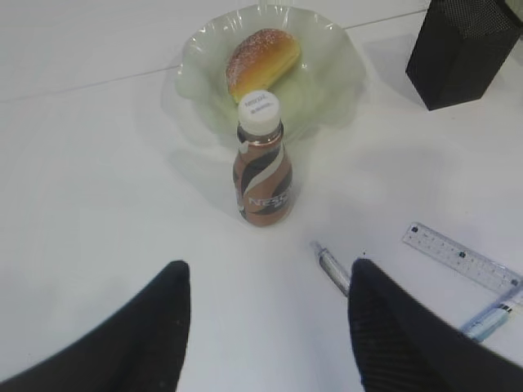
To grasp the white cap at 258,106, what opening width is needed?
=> 3.0 cm
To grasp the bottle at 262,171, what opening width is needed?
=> 4.6 cm
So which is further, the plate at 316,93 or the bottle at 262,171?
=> The plate
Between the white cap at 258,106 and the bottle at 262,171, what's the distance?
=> 6.4 cm
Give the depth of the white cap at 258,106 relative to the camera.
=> 29.8 cm
